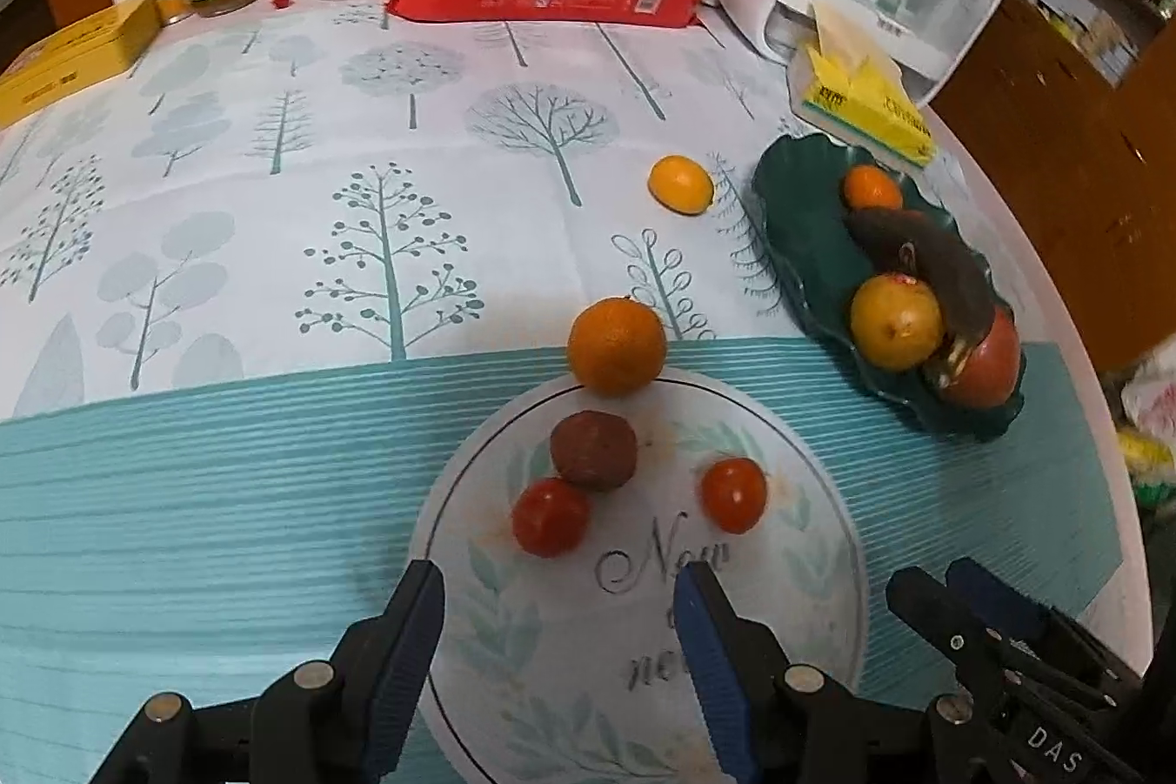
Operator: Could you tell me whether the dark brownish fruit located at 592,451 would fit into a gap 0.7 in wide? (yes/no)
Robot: No
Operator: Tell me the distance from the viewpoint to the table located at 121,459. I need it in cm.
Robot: Around 17.4 cm
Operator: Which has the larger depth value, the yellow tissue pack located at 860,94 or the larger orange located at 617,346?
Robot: The yellow tissue pack
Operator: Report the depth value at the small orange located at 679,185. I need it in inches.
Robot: Around 10.2 in
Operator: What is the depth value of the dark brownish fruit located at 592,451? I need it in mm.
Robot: Around 184 mm
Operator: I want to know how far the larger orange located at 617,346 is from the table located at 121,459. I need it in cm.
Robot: Around 21.3 cm
